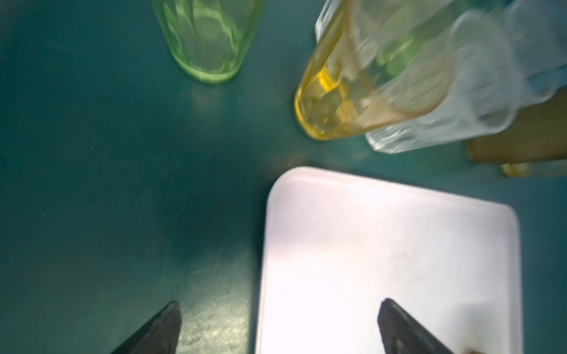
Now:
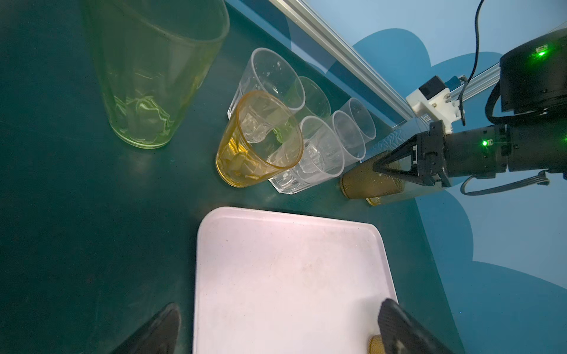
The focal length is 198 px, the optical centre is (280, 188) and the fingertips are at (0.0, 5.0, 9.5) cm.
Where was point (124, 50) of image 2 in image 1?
out of view
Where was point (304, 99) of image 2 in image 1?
out of view
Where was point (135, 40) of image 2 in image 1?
out of view
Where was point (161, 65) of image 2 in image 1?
out of view
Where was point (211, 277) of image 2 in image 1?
[280, 253]
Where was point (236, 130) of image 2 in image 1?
[338, 47]
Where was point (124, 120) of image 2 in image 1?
[178, 35]
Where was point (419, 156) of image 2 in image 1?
out of view
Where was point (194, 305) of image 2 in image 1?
[261, 283]
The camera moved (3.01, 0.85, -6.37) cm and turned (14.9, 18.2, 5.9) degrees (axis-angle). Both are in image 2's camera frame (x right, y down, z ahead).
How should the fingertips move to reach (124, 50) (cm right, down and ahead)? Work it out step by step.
In image 1: out of view, so can't triangulate
Depth by eye ≈ 11.6 cm
Right of the camera ≈ -9.1 cm
Down from the camera ≈ -7.6 cm
From the fingertips = (right, down, depth) − fingertips = (-9.1, -7.6, 11.6) − (0.0, 5.0, 9.5) = (-9.1, -12.6, 2.1) cm
Would closing now pinch that exact spot? no
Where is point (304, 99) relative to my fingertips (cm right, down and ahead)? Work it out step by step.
In image 1: out of view, so can't triangulate
Depth by eye ≈ 26.2 cm
Right of the camera ≈ 3.2 cm
Down from the camera ≈ -11.1 cm
From the fingertips = (right, down, depth) − fingertips = (3.2, -11.1, 26.2) − (0.0, 5.0, 9.5) = (3.2, -16.1, 16.7) cm
Would closing now pinch that exact spot? no
